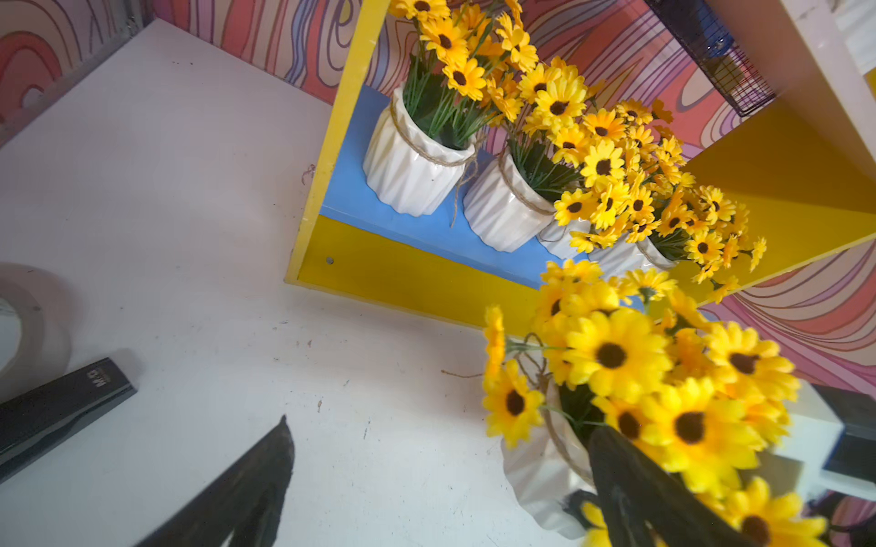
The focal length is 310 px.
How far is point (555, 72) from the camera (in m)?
0.26
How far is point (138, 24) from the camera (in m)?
0.45
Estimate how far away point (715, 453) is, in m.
0.12
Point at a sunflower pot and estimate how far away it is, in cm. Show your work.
Position in the image: (415, 169)
Opposite edges: (373, 131), (452, 188)
Size in pixels = sqrt((452 - 373)^2 + (188 - 131)^2) = 97 px
Real size ≈ 8.5 cm
Depth = focal length * real size / size in pixels = 310 * 8.5 / 97 = 27.2 cm
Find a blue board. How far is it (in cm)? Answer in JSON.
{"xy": [351, 203], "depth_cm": 27.7}
